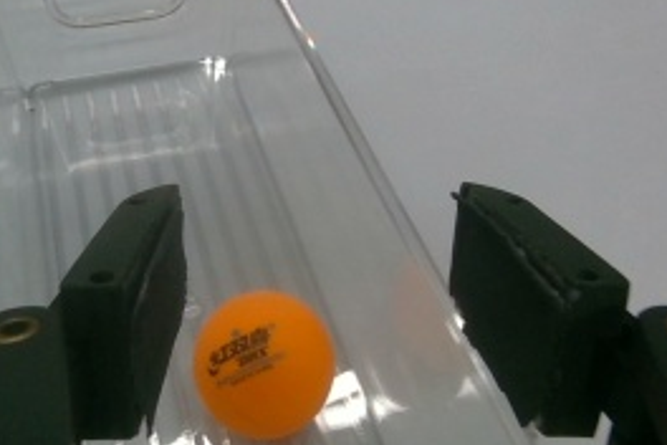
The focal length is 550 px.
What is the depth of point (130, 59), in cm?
25.3
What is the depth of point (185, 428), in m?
0.170
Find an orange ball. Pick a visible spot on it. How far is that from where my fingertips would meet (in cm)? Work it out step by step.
Where the fingertips would meet: pixel (312, 228), depth ≈ 11.4 cm
Orange ball: pixel (264, 350), depth ≈ 14.9 cm
Ahead = object depth − fingertip depth = 14.9 − 11.4 = 3.5 cm
Right of the fingertips ≈ -1.0 cm
Down from the fingertips ≈ 3.5 cm
Straight-line distance = √(ahead² + right² + down²) = √(3.5² + (-1.0)² + 3.5²) = 5.0 cm
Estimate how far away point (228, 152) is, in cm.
23.3
